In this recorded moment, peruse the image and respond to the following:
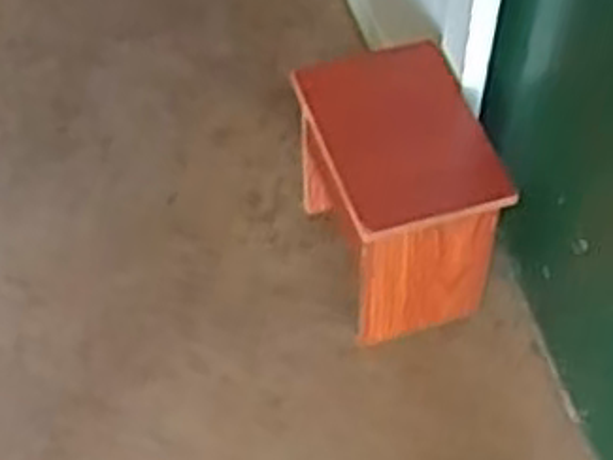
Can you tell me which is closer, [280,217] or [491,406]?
[491,406]

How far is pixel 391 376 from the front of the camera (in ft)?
5.100

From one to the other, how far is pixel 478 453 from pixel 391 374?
164mm

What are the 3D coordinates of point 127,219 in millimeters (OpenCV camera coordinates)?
(-276, -15, 1773)

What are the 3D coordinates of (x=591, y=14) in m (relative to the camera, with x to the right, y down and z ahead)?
(0.341, -0.259, 1.357)

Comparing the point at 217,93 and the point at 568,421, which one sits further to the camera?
the point at 217,93

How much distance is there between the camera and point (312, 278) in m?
1.647

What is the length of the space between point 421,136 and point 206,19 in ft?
2.238

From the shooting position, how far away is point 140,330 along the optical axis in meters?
1.611

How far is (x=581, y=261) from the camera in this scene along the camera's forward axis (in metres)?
1.480

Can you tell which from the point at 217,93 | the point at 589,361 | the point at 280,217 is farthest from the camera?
the point at 217,93

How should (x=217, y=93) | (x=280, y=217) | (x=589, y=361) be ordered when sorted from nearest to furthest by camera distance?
(x=589, y=361) → (x=280, y=217) → (x=217, y=93)

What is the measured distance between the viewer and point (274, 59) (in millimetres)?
1975

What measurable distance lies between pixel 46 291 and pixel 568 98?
31.25 inches

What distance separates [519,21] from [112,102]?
30.05 inches

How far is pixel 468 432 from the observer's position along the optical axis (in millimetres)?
1502

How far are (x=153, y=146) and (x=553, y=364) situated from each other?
0.754m

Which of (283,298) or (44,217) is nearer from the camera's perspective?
(283,298)

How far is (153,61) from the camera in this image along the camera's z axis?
6.578 ft

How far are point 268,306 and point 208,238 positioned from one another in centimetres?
16.9

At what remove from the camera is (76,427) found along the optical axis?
1519mm

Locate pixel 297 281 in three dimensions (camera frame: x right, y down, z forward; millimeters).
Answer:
(-14, 75, 1644)

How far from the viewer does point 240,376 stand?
5.087 ft
